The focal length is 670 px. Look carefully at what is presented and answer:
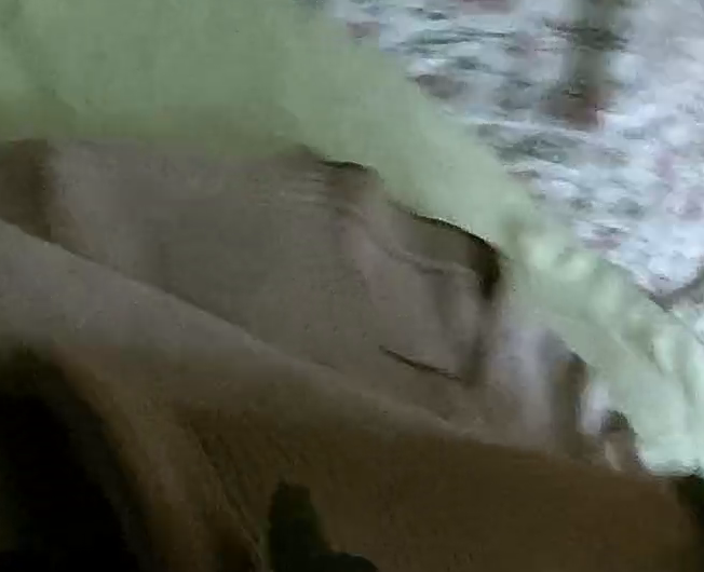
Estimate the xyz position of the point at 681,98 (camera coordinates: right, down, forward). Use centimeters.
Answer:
(32.1, -17.4, 56.2)

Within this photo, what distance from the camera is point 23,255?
14.4 cm

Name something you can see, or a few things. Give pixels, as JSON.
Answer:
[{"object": "small beige knit garment", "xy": [189, 291]}]

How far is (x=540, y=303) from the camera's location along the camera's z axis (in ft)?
1.466

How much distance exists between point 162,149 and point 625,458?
381 mm

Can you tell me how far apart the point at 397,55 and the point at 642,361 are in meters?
0.363

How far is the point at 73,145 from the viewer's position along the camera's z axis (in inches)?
7.36

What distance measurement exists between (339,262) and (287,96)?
10.4 cm

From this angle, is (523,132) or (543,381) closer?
(543,381)

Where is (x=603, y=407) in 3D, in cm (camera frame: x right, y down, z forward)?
(18.0, 8.0, 44.3)

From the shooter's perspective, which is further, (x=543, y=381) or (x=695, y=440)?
(x=695, y=440)

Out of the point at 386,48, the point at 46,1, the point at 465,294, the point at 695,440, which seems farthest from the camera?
the point at 695,440

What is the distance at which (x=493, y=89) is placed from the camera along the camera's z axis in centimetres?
50.0

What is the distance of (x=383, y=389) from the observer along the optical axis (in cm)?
26.4

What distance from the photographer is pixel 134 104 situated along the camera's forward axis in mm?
241

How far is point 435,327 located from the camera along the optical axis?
315 mm

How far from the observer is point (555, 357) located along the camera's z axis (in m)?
0.414

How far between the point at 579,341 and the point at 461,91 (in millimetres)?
204
